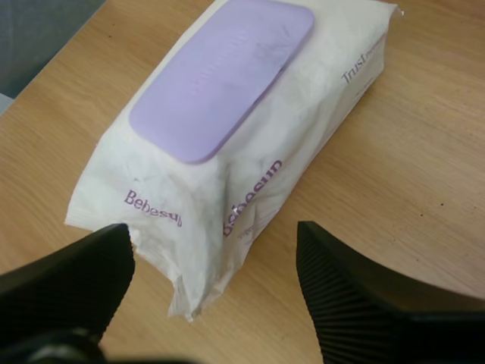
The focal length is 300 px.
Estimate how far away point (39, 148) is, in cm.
27.8
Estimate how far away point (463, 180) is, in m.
0.182
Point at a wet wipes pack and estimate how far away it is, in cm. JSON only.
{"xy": [250, 145], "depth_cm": 14.9}
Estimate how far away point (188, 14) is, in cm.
28.9
